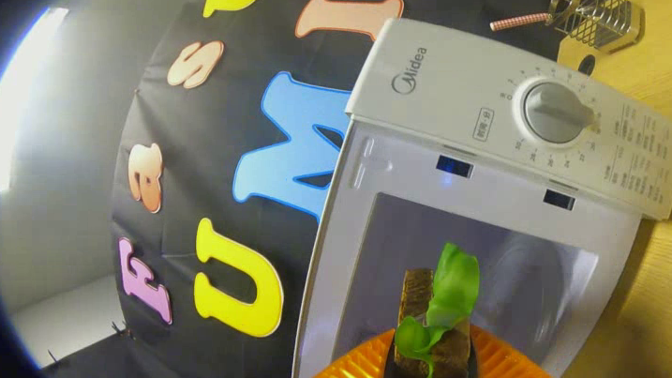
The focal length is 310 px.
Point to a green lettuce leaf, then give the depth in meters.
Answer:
(449,294), 0.111 meters

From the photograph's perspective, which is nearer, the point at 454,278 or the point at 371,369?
the point at 371,369

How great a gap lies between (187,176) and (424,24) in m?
0.817

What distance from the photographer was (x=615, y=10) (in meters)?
0.182

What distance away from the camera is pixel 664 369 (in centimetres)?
6.7

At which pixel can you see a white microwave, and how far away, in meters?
(477, 170), 0.177 meters

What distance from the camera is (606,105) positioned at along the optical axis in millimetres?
122

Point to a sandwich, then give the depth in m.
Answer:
(430, 367), 0.090 m

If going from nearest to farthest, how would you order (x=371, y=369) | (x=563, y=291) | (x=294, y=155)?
(x=371, y=369)
(x=563, y=291)
(x=294, y=155)

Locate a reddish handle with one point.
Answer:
(522, 21)

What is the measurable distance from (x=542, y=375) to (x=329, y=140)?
24.39 inches

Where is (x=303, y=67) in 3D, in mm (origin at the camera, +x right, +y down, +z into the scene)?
(-96, -327, 680)

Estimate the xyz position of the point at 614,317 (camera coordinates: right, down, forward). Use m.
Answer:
(0.208, 0.117, 0.144)

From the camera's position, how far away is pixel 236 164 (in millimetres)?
742

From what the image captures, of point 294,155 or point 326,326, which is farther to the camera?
point 294,155

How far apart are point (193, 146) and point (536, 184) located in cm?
85.0

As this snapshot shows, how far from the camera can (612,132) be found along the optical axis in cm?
12.1

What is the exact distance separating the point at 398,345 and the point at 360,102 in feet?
0.460

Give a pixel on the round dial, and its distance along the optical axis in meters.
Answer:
(557, 112), 0.129 meters

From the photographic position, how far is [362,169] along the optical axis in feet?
0.640

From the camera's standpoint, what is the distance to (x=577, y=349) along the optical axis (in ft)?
0.537

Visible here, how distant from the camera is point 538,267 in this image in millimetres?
225
